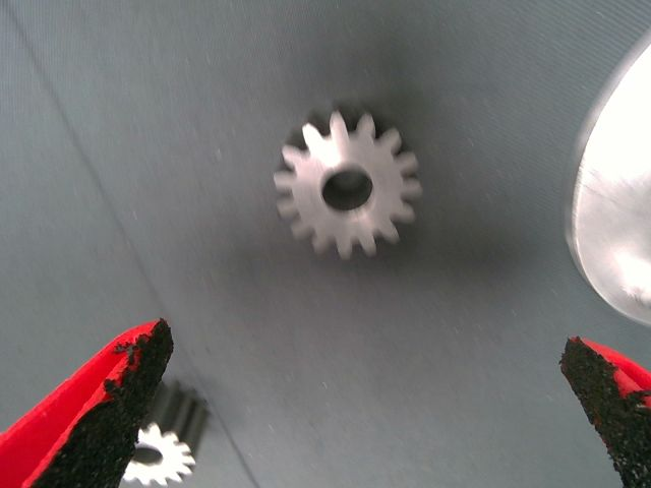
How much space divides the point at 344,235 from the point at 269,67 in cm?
5.4

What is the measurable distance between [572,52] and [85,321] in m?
0.195

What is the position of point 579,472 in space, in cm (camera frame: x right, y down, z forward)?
(13.3, 12.0, 21.0)

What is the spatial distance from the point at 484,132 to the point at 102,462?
12.8 centimetres

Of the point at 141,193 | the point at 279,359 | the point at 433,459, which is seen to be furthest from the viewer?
the point at 433,459

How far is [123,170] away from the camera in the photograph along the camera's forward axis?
0.128m

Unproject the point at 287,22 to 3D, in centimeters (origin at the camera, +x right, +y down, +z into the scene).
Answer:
(-1.3, -6.3, 11.0)

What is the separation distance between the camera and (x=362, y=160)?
103 millimetres

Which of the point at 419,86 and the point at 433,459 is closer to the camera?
the point at 419,86

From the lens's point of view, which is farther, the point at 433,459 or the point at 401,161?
the point at 433,459

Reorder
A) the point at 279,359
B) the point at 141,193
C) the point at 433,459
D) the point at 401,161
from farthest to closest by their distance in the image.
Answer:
the point at 433,459 > the point at 279,359 > the point at 141,193 > the point at 401,161

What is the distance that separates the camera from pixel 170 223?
13.8cm

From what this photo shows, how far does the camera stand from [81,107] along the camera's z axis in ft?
0.389

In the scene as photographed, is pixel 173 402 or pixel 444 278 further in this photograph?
pixel 173 402

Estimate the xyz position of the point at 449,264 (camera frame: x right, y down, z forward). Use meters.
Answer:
(0.044, 0.006, 0.148)

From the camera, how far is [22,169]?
0.127 m

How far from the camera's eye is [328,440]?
19.5 centimetres

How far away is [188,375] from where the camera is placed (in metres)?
0.173

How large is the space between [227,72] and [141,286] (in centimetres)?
8.6

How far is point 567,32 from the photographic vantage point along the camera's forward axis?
112 millimetres

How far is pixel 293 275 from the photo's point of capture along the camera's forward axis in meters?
0.150
